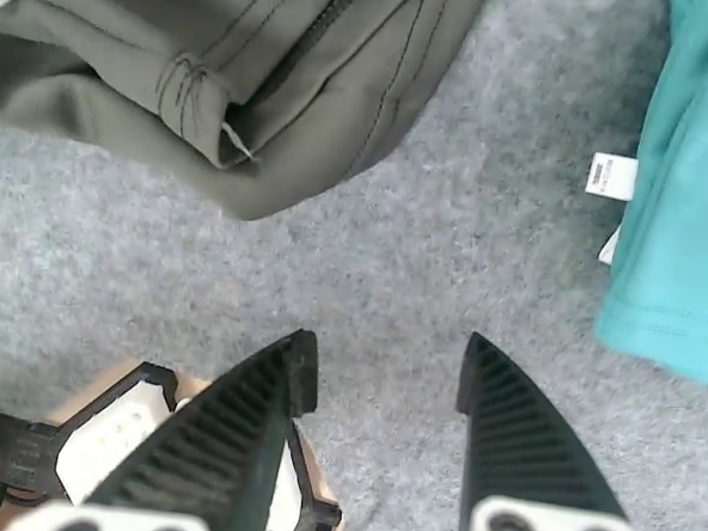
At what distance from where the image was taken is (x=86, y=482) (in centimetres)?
23.5

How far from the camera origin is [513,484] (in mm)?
86

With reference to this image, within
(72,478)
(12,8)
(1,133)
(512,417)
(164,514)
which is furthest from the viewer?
(72,478)

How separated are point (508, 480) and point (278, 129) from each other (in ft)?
0.405

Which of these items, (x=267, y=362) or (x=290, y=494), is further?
(x=290, y=494)

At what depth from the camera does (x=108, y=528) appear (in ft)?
0.234

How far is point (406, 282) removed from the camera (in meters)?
0.216

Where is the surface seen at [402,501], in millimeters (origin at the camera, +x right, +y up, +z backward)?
(23, -115, -269)

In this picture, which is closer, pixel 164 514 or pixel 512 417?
pixel 164 514

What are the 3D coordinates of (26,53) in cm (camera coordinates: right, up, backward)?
(-10.3, 6.7, -16.7)

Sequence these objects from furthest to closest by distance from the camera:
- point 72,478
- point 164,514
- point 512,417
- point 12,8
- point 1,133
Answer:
1. point 72,478
2. point 1,133
3. point 12,8
4. point 512,417
5. point 164,514

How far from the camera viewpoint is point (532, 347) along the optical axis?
0.229 meters

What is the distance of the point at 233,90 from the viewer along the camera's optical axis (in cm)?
17.1

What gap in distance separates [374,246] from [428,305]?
3.4 centimetres

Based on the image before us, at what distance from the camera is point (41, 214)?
0.670 feet

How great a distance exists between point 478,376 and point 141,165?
0.143 metres

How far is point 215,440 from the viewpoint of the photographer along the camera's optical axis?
94 millimetres

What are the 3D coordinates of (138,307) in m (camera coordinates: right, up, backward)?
(-0.089, -0.017, -0.222)

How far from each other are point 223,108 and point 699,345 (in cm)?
16.5

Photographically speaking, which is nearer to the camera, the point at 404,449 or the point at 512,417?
the point at 512,417

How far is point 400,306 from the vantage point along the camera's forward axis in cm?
22.1

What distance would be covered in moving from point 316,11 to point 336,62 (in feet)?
0.057

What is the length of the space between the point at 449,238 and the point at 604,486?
0.131m
